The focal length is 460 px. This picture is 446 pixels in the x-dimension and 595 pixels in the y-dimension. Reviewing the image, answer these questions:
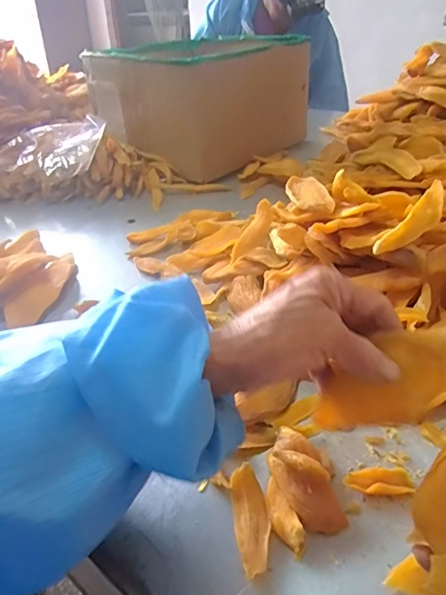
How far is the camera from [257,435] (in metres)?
0.371

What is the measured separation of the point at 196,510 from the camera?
0.323 metres

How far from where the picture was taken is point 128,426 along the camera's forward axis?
0.233 metres

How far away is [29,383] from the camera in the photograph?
236 millimetres

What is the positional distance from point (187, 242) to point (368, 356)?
428mm

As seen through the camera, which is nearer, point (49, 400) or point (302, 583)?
point (49, 400)

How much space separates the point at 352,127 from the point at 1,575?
1.093 meters

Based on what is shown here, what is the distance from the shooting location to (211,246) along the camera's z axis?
613mm

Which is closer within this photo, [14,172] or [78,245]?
[78,245]

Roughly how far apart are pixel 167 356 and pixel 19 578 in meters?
0.161

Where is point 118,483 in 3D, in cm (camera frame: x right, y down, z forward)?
(-5.9, 10.5, 25.9)

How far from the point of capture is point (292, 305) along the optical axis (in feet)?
0.871

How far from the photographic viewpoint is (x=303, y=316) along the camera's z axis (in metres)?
0.262

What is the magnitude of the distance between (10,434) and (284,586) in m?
0.185

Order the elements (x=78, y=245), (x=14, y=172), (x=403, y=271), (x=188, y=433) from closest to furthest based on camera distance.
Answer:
(x=188, y=433) → (x=403, y=271) → (x=78, y=245) → (x=14, y=172)

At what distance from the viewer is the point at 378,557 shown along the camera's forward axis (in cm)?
29.1

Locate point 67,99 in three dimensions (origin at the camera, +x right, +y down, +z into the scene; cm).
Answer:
(-38.8, -49.2, 114.8)

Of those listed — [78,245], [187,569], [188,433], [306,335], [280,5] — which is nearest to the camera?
[188,433]

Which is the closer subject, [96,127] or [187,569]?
[187,569]

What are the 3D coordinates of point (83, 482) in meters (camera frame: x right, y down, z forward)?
(-0.074, 0.098, 0.244)

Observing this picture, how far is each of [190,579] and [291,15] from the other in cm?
149.6

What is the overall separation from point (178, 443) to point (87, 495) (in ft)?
0.202

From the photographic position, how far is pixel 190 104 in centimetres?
83.8
